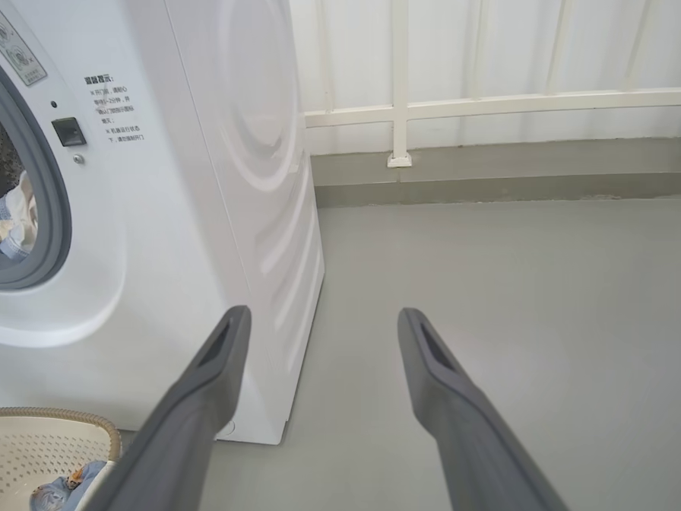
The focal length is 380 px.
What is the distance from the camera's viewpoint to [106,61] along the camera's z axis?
0.220 metres

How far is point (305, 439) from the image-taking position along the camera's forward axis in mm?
508

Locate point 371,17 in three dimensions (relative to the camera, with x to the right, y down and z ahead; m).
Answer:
(0.071, -0.550, 0.860)

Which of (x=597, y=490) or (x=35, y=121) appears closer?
(x=35, y=121)

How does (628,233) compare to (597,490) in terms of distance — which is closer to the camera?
(597,490)

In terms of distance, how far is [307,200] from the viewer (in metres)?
0.635

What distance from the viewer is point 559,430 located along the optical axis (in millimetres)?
484

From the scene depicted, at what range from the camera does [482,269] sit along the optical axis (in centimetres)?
75.8

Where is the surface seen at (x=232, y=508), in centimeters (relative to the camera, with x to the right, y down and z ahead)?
(-13.5, 31.7, 44.8)

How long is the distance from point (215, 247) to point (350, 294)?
17.80 inches

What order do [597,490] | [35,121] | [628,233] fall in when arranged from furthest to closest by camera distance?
[628,233], [597,490], [35,121]

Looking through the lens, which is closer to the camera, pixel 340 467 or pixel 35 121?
pixel 35 121

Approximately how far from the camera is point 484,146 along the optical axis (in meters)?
1.081

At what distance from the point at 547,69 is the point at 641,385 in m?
0.746

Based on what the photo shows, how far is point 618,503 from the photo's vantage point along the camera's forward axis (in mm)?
406

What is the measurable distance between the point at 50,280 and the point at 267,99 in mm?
318

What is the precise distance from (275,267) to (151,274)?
0.171m

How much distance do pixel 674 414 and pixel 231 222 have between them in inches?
23.15

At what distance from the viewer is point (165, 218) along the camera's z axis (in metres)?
0.283

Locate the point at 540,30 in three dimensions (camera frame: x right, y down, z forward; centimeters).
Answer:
(46.0, -51.8, 87.2)

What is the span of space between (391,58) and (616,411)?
82.9 centimetres

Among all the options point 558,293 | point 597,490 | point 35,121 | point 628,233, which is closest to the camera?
point 35,121

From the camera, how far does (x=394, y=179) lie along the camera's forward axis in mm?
970
